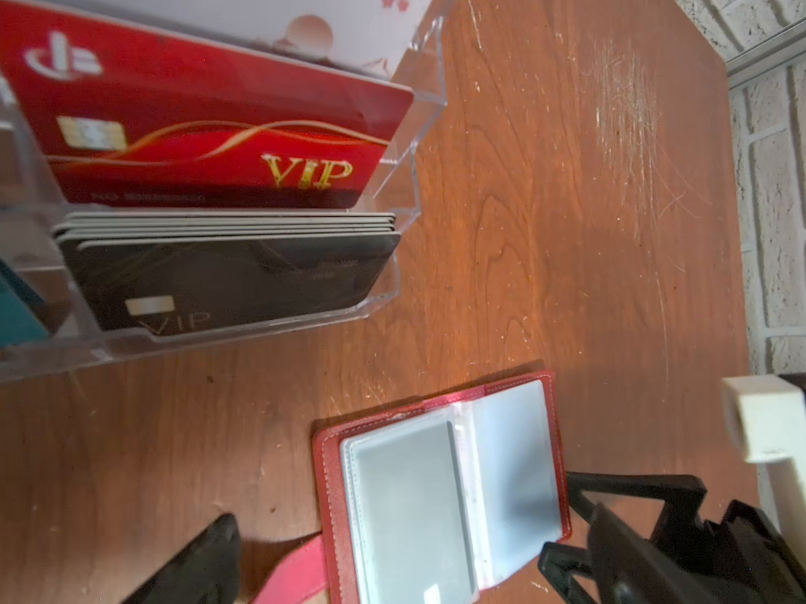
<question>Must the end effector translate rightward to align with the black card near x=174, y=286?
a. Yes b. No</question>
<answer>b. No</answer>
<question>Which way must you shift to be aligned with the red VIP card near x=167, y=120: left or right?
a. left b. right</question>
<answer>a. left</answer>
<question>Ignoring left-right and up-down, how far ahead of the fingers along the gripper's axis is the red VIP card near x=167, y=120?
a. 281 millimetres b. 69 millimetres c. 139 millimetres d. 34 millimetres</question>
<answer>d. 34 millimetres</answer>
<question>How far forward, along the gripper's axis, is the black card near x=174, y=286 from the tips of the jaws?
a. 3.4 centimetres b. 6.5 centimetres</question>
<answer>a. 3.4 centimetres</answer>
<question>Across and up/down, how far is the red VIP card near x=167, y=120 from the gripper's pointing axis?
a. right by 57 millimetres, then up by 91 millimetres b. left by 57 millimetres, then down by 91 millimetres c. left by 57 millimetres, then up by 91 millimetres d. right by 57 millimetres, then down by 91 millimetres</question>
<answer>c. left by 57 millimetres, then up by 91 millimetres</answer>
